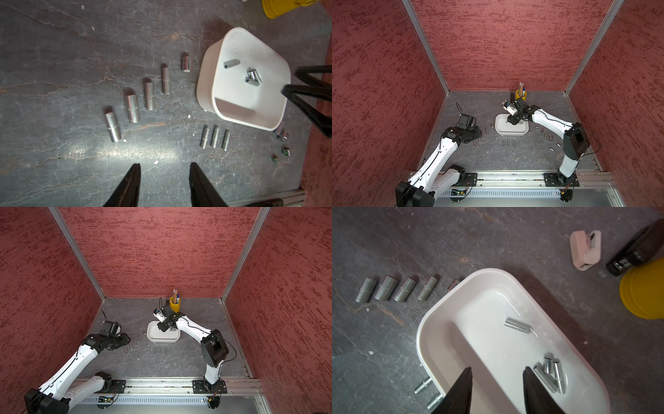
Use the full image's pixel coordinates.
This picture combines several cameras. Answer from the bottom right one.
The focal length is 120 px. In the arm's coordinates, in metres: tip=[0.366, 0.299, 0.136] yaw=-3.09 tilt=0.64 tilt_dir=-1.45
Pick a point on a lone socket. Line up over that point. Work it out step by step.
Lone socket: at (518, 326)
Going straight down, the gripper lands at: (499, 351)
Error right in the image ≈ 0.034 m
Error up in the image ≈ 0.041 m
Image right, in the arm's axes = (cos(yaw), sin(yaw)) = (cos(-3.09), sin(-3.09)) = (-0.999, -0.052)
Image up, in the arm's axes = (-sin(yaw), cos(yaw)) = (0.052, -0.999)
Move = error right · image right + error up · image up = 0.034 · (-0.999, -0.052) + 0.041 · (0.052, -0.999) = (-0.032, -0.043) m
New position = tip + move = (0.366, 0.299) + (-0.032, -0.043) = (0.334, 0.256) m
Length of the move = √((-0.032)² + (-0.043)²) = 0.054 m
Lined up already (within 0.02 m)? 0.054 ≥ 0.02, so no
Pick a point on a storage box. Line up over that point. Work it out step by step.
Storage box: at (443, 302)
Going straight down, the gripper lands at: (499, 351)
Error right in the image ≈ -0.077 m
Error up in the image ≈ 0.069 m
Image right, in the arm's axes = (cos(yaw), sin(yaw)) = (cos(-3.09), sin(-3.09)) = (-0.999, -0.052)
Image up, in the arm's axes = (-sin(yaw), cos(yaw)) = (0.052, -0.999)
Move = error right · image right + error up · image up = -0.077 · (-0.999, -0.052) + 0.069 · (0.052, -0.999) = (0.081, -0.065) m
New position = tip + move = (0.366, 0.299) + (0.081, -0.065) = (0.447, 0.234) m
Length of the move = √(0.081² + (-0.065)²) = 0.104 m
Lined up already (within 0.02 m)? 0.104 ≥ 0.02, so no
